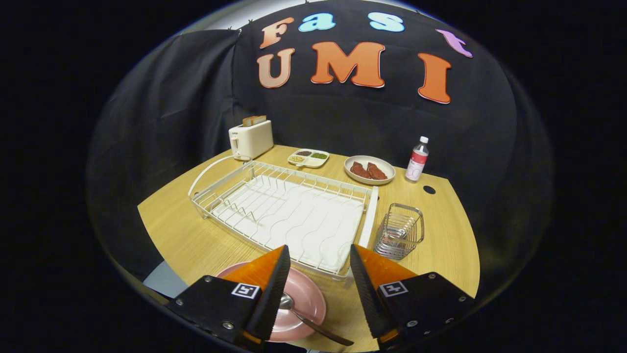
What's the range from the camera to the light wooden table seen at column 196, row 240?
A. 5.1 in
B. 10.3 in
B
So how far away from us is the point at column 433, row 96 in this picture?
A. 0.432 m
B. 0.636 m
A
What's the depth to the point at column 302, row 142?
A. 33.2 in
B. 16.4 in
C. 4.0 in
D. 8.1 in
A
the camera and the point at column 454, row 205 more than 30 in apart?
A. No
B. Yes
A
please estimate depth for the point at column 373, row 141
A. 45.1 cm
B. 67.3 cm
B
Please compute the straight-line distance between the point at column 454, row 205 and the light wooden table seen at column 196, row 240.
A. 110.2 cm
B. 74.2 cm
B
